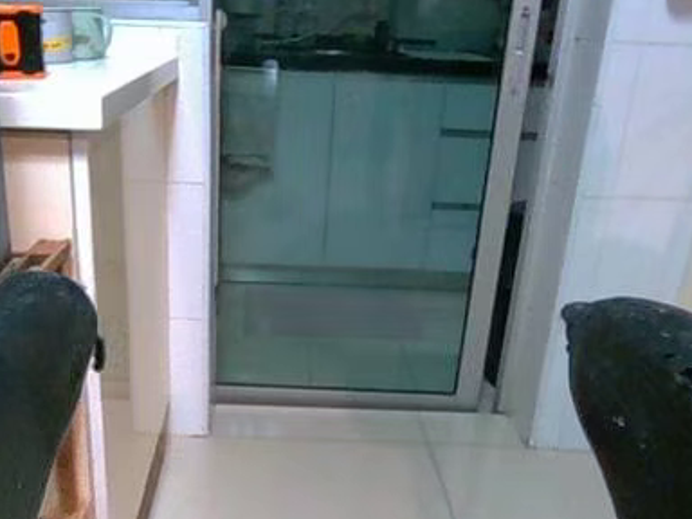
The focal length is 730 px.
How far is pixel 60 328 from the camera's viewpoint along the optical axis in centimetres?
8.7

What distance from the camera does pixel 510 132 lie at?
137.1 cm

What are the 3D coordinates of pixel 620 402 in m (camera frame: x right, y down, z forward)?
(0.032, 0.017, 0.090)

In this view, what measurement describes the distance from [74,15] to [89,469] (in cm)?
63.1

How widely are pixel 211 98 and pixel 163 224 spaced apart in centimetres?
22.2

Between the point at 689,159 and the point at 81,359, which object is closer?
the point at 81,359

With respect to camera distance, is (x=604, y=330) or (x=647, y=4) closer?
(x=604, y=330)

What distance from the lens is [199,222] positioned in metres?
1.24

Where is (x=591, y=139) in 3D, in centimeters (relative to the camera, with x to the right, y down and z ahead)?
(40.1, -19.8, 124.6)

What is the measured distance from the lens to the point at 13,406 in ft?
0.24

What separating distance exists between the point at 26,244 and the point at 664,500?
0.78 metres

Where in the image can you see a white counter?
(81,96)

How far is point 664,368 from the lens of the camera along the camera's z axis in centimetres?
8.2

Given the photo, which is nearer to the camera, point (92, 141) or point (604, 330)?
point (604, 330)

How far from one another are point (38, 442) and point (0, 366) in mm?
15

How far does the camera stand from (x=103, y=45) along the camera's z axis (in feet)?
3.48

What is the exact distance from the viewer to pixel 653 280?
4.353 ft

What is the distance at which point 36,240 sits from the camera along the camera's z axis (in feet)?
2.51
